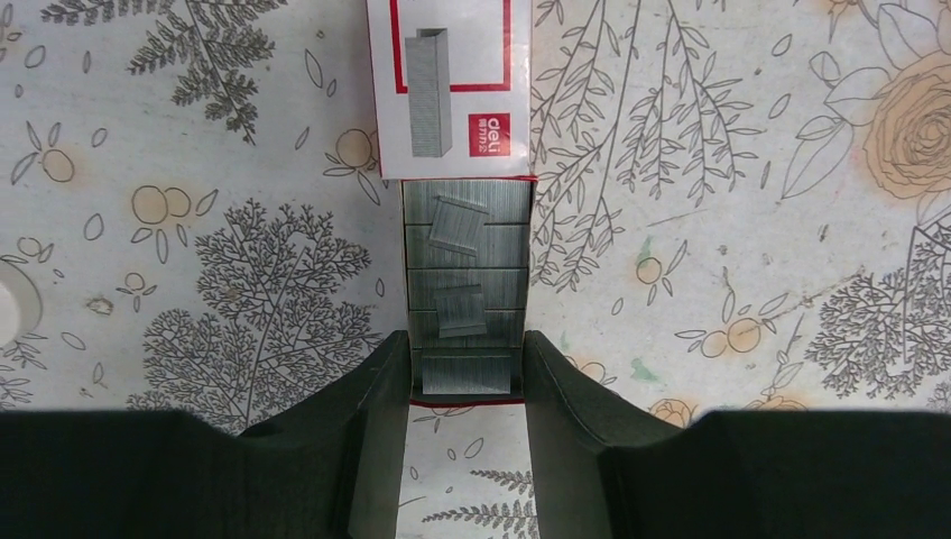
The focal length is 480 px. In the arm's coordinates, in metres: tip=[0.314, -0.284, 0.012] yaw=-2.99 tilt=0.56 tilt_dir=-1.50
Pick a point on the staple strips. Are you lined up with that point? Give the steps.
Staple strips: at (458, 231)
Where the gripper would land: (470, 335)
Gap right in the picture ≈ -0.004 m
Gap up in the picture ≈ 0.035 m
Picture right, in the arm's axes = (cos(yaw), sin(yaw)) = (cos(-2.99), sin(-2.99)) = (-0.989, -0.151)
Picture up, in the arm's axes = (-sin(yaw), cos(yaw)) = (0.151, -0.989)
Move = gap right · picture right + gap up · picture up = -0.004 · (-0.989, -0.151) + 0.035 · (0.151, -0.989) = (0.009, -0.034) m
New position = tip + move = (0.314, -0.284) + (0.009, -0.034) = (0.323, -0.318) m
Distance to move = √(0.009² + (-0.034)²) = 0.035 m
Lined up (within 0.02 m)? 0.035 ≥ 0.02, so no
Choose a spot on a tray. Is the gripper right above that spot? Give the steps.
Tray: at (413, 271)
Where the gripper would land: (470, 335)
Gap right in the picture ≈ -0.015 m
Gap up in the picture ≈ 0.025 m
Picture right, in the arm's axes = (cos(yaw), sin(yaw)) = (cos(-2.99), sin(-2.99)) = (-0.989, -0.151)
Picture up, in the arm's axes = (-sin(yaw), cos(yaw)) = (0.151, -0.989)
Move = gap right · picture right + gap up · picture up = -0.015 · (-0.989, -0.151) + 0.025 · (0.151, -0.989) = (0.019, -0.022) m
New position = tip + move = (0.314, -0.284) + (0.019, -0.022) = (0.333, -0.306) m
Distance to move = √(0.019² + (-0.022)²) = 0.029 m
Lined up (within 0.02 m)? 0.029 ≥ 0.02, so no
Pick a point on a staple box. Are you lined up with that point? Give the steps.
Staple box: at (448, 78)
Where the gripper would land: (470, 335)
Gap right in the picture ≈ -0.005 m
Gap up in the picture ≈ 0.073 m
Picture right, in the arm's axes = (cos(yaw), sin(yaw)) = (cos(-2.99), sin(-2.99)) = (-0.989, -0.151)
Picture up, in the arm's axes = (-sin(yaw), cos(yaw)) = (0.151, -0.989)
Move = gap right · picture right + gap up · picture up = -0.005 · (-0.989, -0.151) + 0.073 · (0.151, -0.989) = (0.016, -0.071) m
New position = tip + move = (0.314, -0.284) + (0.016, -0.071) = (0.330, -0.355) m
Distance to move = √(0.016² + (-0.071)²) = 0.073 m
Lined up (within 0.02 m)? 0.073 ≥ 0.02, so no
